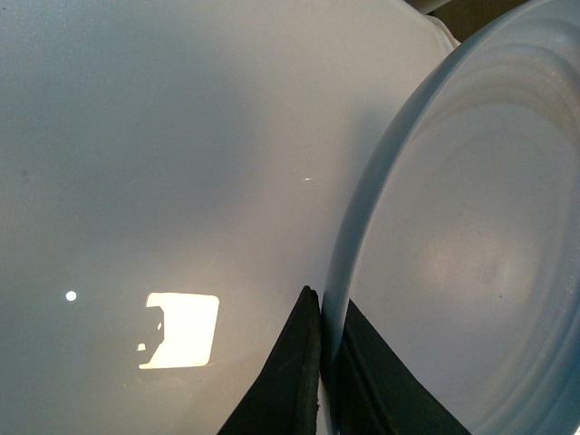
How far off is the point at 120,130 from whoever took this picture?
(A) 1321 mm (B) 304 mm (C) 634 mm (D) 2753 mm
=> B
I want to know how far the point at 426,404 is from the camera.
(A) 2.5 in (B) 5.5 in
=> A
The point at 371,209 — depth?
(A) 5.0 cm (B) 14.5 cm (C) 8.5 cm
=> C
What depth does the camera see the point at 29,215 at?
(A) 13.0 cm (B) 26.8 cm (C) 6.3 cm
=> B
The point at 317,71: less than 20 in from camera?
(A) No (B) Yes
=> B
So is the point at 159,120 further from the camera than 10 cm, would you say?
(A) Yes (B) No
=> A
